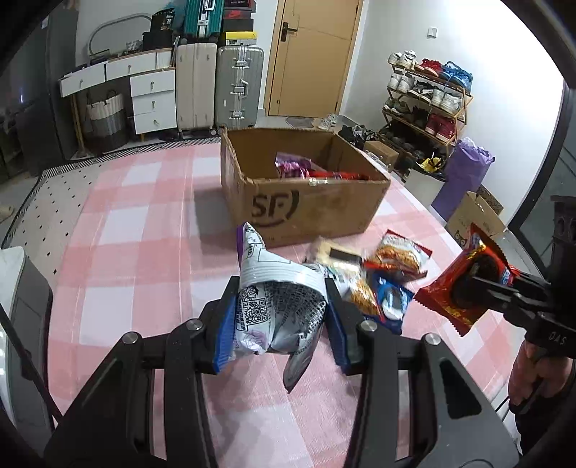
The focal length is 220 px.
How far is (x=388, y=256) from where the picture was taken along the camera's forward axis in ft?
0.889

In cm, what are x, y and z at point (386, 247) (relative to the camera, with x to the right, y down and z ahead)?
(14.4, 2.2, 28.3)

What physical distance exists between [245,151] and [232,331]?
1.053 ft

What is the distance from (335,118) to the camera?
2248 millimetres

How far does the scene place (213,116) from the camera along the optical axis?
1509 mm

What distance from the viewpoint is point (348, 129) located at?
6.201 feet

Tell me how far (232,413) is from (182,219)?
0.868 ft

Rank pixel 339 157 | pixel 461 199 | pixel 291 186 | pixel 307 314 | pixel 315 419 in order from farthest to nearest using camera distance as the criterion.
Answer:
pixel 461 199 → pixel 339 157 → pixel 291 186 → pixel 315 419 → pixel 307 314

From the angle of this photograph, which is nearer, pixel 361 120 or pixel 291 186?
pixel 291 186

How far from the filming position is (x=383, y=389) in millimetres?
47

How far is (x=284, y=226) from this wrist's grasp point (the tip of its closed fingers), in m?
0.154

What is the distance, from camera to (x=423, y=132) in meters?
1.305

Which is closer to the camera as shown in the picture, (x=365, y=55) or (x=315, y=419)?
(x=315, y=419)

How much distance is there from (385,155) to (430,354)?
1695 millimetres

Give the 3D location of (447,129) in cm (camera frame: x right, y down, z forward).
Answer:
(117.7, -72.2, 114.0)

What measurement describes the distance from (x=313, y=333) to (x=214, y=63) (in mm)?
1735

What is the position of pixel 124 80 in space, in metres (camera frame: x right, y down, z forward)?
(-1.130, -1.084, 1.025)

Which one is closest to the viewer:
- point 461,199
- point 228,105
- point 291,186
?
point 291,186

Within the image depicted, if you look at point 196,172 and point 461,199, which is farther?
point 461,199

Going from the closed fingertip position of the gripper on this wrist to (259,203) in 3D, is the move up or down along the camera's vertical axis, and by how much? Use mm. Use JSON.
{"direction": "up", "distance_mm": 64}

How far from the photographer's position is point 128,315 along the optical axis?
192mm

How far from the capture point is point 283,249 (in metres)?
0.302

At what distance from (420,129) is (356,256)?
1608 mm

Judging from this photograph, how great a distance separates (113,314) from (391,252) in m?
0.351

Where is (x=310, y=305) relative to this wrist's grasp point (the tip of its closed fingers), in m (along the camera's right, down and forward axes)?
(0.013, 0.000, -0.031)

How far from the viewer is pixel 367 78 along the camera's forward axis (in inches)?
75.13

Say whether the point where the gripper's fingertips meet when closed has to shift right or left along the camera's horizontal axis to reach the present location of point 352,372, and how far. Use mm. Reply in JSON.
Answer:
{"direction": "right", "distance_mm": 25}
